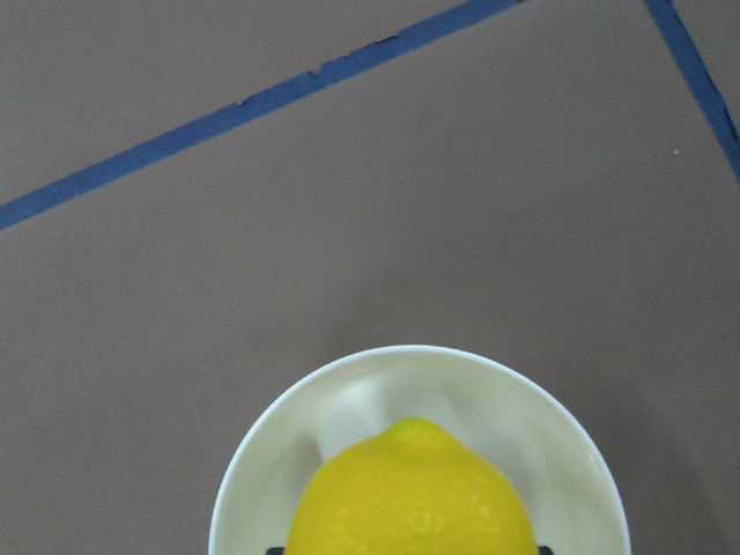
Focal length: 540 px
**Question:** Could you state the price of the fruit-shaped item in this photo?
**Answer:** The photo cannot show its price.

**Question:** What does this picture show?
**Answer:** The picture shows a yellow, lemon-like object at a pale bowl on a greyish-brown surface marked with blue tape.

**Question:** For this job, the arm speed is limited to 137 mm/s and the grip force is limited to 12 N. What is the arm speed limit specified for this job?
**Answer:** 137 mm/s.

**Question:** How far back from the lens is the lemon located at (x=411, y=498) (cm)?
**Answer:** Approx. 13.7 cm.

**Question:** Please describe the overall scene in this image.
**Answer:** A yellow, lemon-like object appears over a whitish round bowl, and both are cut off by the bottom edge of the image. The surface beneath is plain greyish brown. Strips of blue tape run across the upper left and down the upper right.

